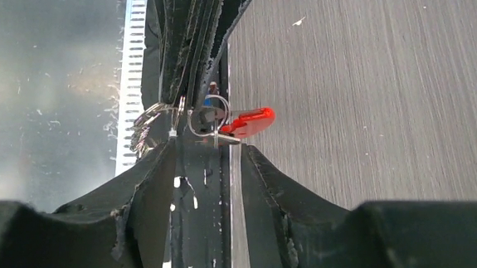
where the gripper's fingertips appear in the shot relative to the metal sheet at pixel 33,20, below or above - below
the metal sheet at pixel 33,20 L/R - left
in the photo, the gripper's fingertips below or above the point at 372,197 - above
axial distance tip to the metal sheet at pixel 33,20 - 29.5 centimeters
